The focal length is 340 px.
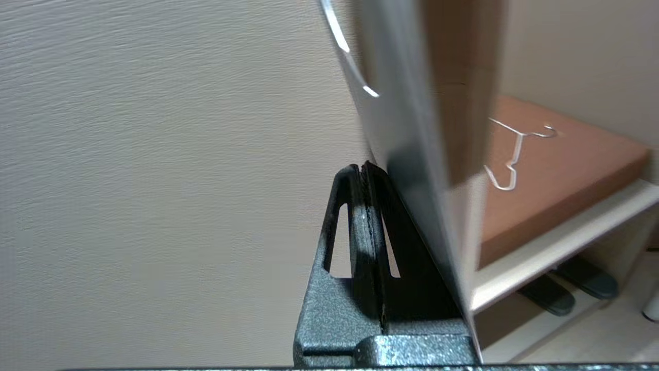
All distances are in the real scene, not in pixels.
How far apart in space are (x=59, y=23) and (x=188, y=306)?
6.17 inches

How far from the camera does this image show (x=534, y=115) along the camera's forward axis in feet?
2.986

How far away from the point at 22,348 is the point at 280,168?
0.167 metres

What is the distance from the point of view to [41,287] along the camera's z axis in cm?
17.5

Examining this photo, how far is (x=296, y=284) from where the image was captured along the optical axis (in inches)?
9.14

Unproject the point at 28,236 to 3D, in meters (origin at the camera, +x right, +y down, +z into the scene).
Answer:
(-0.155, 0.024, 0.173)

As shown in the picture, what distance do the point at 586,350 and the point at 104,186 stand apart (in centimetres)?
120.0

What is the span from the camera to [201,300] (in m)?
0.205

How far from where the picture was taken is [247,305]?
223 millimetres

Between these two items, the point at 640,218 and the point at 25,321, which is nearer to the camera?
the point at 25,321

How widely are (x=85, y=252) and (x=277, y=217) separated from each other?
0.100m

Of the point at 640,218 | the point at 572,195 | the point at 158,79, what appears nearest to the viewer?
the point at 158,79

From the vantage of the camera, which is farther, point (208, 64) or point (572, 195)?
point (572, 195)

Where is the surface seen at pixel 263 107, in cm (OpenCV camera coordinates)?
(-3.5, -4.3, 17.8)

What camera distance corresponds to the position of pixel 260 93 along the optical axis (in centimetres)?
17.7

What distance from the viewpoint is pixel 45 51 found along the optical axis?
0.148m

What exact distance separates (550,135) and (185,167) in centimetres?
91.0

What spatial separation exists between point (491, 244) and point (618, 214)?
33.2 cm

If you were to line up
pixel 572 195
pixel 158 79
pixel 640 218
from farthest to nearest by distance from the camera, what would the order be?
pixel 640 218
pixel 572 195
pixel 158 79

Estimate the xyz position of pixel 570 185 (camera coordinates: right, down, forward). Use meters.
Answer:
(0.497, -0.009, 0.697)

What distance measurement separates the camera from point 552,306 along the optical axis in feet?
3.067

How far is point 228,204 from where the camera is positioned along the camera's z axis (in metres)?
0.186

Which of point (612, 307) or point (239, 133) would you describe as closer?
point (239, 133)
